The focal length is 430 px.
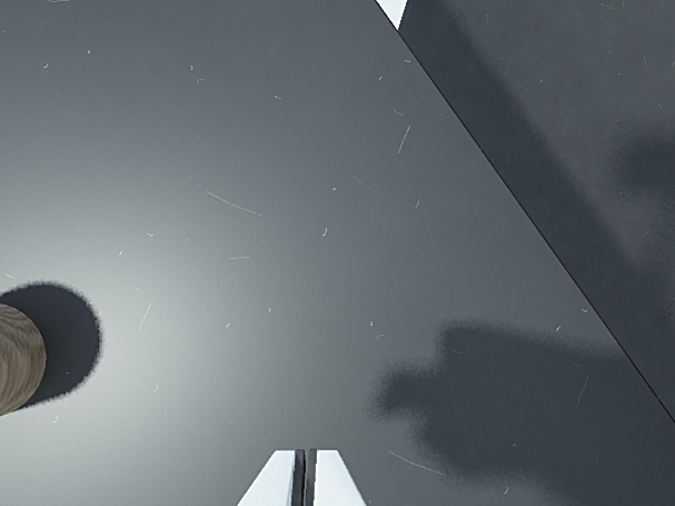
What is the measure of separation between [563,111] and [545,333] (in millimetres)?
375

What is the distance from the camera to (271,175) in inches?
9.28

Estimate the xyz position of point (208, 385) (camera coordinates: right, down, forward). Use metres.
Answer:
(-0.068, 0.070, 0.228)

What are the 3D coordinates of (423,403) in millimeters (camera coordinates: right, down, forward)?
(46, 81, 232)

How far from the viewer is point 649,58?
0.38 metres

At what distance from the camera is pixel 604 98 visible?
444 mm

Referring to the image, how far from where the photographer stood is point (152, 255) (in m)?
0.23

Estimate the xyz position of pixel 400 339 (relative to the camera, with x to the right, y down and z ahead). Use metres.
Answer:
(0.035, 0.047, 0.233)

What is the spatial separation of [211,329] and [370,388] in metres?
0.09

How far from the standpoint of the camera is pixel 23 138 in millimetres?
232

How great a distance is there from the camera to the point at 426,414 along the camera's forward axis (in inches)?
9.12

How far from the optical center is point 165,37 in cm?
23.8

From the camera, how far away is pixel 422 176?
0.783ft

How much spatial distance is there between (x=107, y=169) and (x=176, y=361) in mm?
109

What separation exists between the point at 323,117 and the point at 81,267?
0.15 metres

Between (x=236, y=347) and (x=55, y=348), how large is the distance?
0.09 m

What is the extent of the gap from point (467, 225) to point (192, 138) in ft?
0.52

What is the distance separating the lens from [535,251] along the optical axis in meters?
0.24
